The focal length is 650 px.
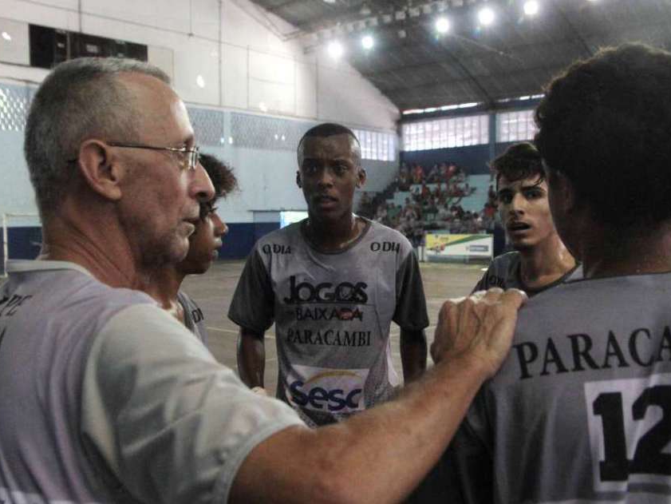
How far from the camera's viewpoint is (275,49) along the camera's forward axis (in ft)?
82.3

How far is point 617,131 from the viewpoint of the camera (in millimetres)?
1224

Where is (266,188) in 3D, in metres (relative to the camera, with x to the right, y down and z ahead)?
(-2.69, -2.51, 25.52)

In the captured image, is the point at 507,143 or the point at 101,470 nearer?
the point at 101,470

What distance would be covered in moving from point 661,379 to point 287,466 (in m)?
0.73

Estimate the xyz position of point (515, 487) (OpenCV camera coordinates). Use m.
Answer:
(0.35, 0.46, 1.26)

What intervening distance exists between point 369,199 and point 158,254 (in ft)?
92.7

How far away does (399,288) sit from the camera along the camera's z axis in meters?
3.25

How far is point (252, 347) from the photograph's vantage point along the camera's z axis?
3.27m

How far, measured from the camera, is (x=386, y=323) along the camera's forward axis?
3.17 metres

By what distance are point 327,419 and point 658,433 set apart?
2.00 m

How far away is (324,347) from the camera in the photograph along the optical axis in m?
3.08

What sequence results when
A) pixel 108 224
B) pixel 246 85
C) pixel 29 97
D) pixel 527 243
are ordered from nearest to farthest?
pixel 108 224 → pixel 527 243 → pixel 29 97 → pixel 246 85

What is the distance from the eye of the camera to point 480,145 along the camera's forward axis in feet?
93.3

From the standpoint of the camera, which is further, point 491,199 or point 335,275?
point 491,199

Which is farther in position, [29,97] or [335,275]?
[29,97]

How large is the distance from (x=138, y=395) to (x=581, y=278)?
0.90 metres

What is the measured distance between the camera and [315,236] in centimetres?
329

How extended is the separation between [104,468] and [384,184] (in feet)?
97.8

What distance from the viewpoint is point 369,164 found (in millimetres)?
29951

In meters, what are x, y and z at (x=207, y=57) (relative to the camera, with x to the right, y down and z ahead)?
(-4.50, -6.83, 22.83)

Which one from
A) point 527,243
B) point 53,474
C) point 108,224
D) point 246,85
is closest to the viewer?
point 53,474

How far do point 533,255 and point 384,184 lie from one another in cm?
2789
